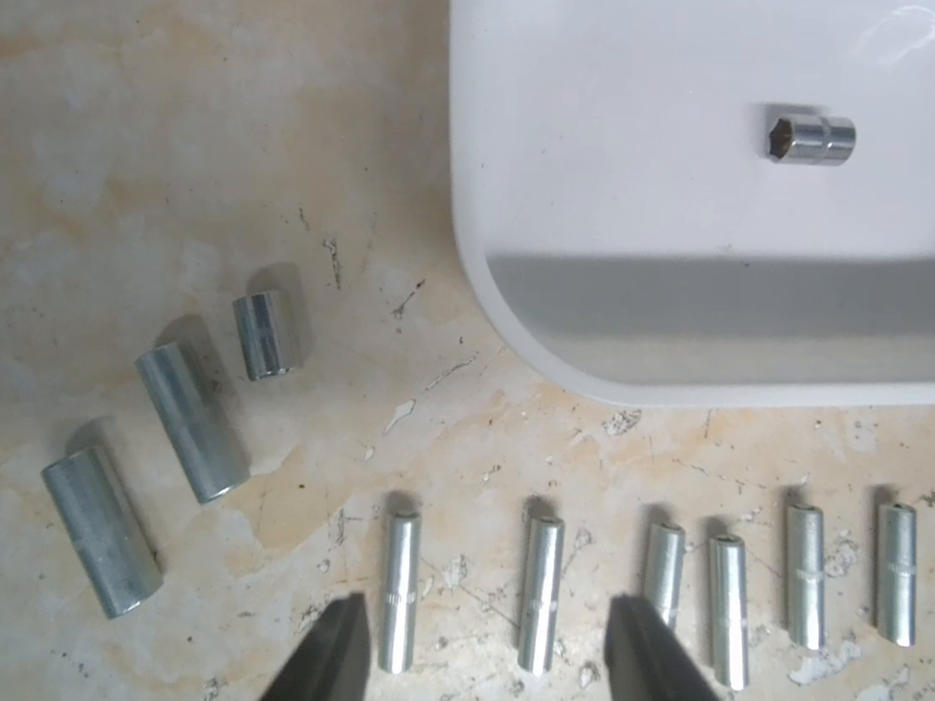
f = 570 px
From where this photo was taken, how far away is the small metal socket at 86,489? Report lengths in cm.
Approximately 17.3 cm.
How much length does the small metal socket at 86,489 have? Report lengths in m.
It's 0.047 m long.
